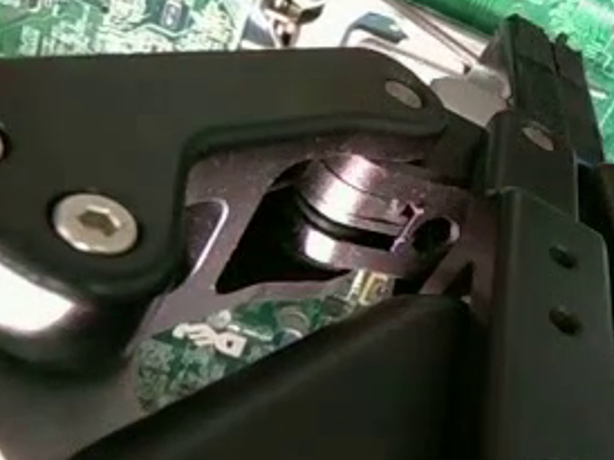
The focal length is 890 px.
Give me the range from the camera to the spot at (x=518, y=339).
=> about 0.082 m
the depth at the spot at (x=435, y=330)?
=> about 0.090 m
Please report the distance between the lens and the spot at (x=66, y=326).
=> about 0.075 m
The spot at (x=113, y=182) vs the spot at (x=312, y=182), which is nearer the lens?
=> the spot at (x=113, y=182)
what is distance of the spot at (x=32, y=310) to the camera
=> about 0.075 m
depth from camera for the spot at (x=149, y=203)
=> about 0.084 m
